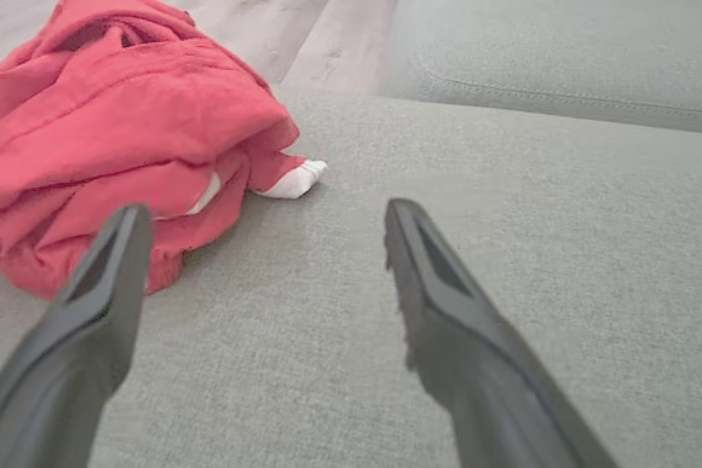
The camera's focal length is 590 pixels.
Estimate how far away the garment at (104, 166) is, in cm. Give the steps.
Actual size ~ 15.6 cm
Edge pixels: (8, 278), (213, 41)
Size in the image = sqrt((213 - 8)**2 + (278 - 41)**2) = 313 px
Distance from the camera = focal length * actual size / size in the image = 590 * 15.6 / 313 = 29.4 cm
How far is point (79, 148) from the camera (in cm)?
26.8
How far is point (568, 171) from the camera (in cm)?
38.2
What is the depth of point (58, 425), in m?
0.067
